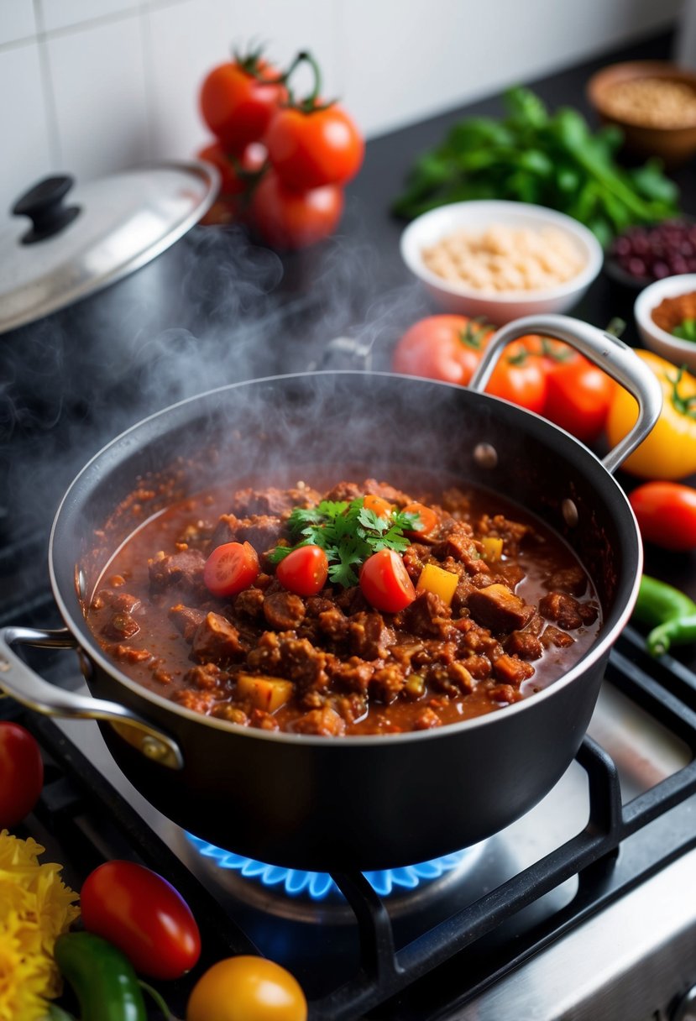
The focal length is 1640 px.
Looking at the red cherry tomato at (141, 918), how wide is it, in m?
0.034 m
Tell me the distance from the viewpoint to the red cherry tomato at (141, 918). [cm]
67.8 cm
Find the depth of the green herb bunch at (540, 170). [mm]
1164 mm
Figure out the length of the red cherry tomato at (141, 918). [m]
0.057 m
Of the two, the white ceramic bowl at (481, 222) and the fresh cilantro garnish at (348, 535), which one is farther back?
the white ceramic bowl
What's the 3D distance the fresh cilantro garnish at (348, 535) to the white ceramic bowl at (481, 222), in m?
0.461 m
